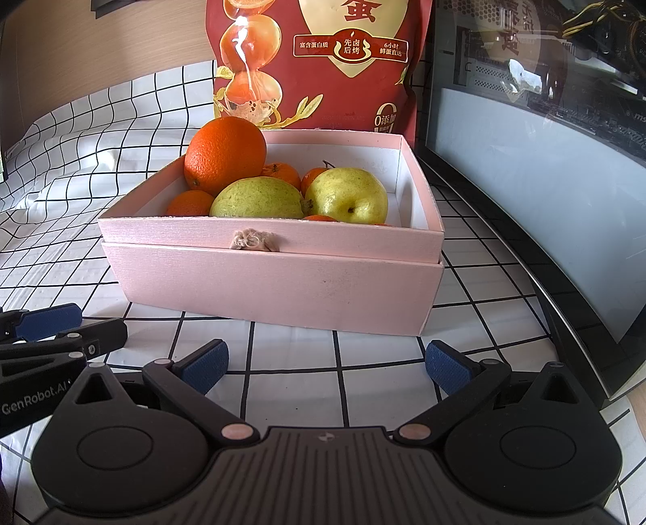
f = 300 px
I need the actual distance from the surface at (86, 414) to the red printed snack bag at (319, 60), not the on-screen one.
approx. 0.330 metres

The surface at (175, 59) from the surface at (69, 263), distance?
approx. 0.324 metres

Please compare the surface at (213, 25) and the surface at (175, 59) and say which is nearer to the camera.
the surface at (213, 25)

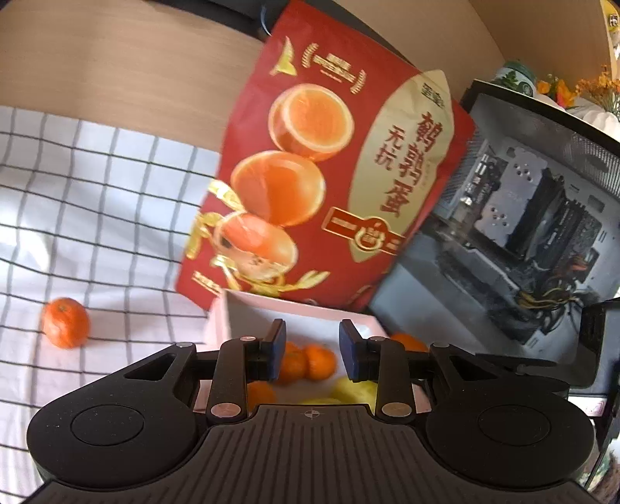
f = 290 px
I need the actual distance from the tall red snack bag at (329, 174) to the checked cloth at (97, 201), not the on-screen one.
approx. 0.258 metres

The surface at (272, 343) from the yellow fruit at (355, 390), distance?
approx. 0.182 metres

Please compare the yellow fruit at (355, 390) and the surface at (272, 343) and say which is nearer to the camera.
the surface at (272, 343)

